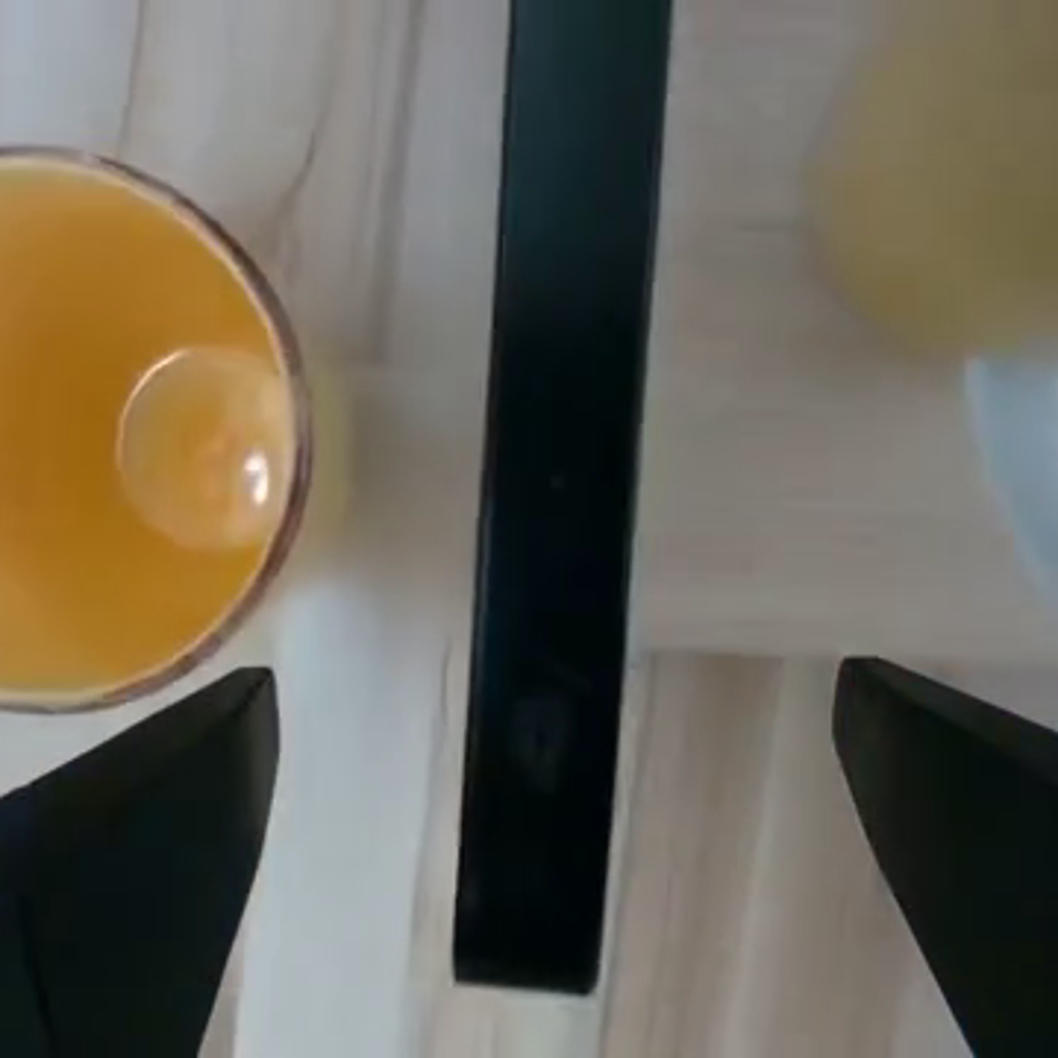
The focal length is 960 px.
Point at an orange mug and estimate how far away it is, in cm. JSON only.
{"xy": [30, 427], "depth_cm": 19.1}
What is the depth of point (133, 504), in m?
0.232
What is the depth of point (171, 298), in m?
0.203
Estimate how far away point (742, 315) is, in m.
0.190
